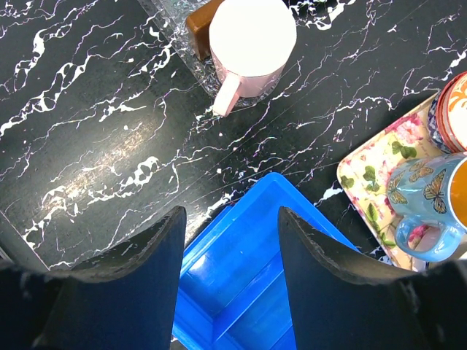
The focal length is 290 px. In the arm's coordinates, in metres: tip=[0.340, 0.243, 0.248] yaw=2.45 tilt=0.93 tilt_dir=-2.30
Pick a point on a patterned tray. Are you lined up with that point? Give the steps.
Patterned tray: at (363, 171)
Spot straight below the gripper: (227, 204)
Offset right in the picture: about 0.186 m
Offset up in the picture: about 0.042 m
Picture right, in the arm's axes = (cos(yaw), sin(yaw)) = (cos(2.45), sin(2.45)) = (-0.770, 0.638)
Picture up, in the arm's axes = (-sin(yaw), cos(yaw)) = (-0.638, -0.770)
Move = offset right * picture right + offset up * picture up = 0.186 * (-0.770, 0.638) + 0.042 * (-0.638, -0.770) = (-0.170, 0.086) m
Goal = tip + move = (0.340, 0.243) + (-0.170, 0.086) = (0.170, 0.329) m
Distance to move = sqrt((-0.170)^2 + 0.086^2) = 0.191 m
Lined up (within 0.02 m)? 0.191 >= 0.02, so no
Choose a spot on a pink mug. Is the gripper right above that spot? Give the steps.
Pink mug: at (252, 32)
Spot straight below the gripper: (227, 204)
Offset right in the picture: about 0.023 m
Offset up in the picture: about 0.165 m
Picture right, in the arm's axes = (cos(yaw), sin(yaw)) = (cos(2.45), sin(2.45)) = (-0.770, 0.638)
Picture up, in the arm's axes = (-sin(yaw), cos(yaw)) = (-0.638, -0.770)
Move = offset right * picture right + offset up * picture up = 0.023 * (-0.770, 0.638) + 0.165 * (-0.638, -0.770) = (-0.123, -0.112) m
Goal = tip + move = (0.340, 0.243) + (-0.123, -0.112) = (0.217, 0.131) m
Distance to move = sqrt((-0.123)^2 + (-0.112)^2) = 0.166 m
Lined up (within 0.02 m)? 0.166 >= 0.02, so no
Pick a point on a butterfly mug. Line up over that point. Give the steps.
Butterfly mug: at (424, 195)
Spot straight below the gripper: (227, 204)
Offset right in the picture: about 0.212 m
Offset up in the picture: about 0.009 m
Picture right, in the arm's axes = (cos(yaw), sin(yaw)) = (cos(2.45), sin(2.45)) = (-0.770, 0.638)
Picture up, in the arm's axes = (-sin(yaw), cos(yaw)) = (-0.638, -0.770)
Move = offset right * picture right + offset up * picture up = 0.212 * (-0.770, 0.638) + 0.009 * (-0.638, -0.770) = (-0.169, 0.128) m
Goal = tip + move = (0.340, 0.243) + (-0.169, 0.128) = (0.171, 0.371) m
Distance to move = sqrt((-0.169)^2 + 0.128^2) = 0.212 m
Lined up to begin with (within 0.02 m)? 0.212 >= 0.02, so no
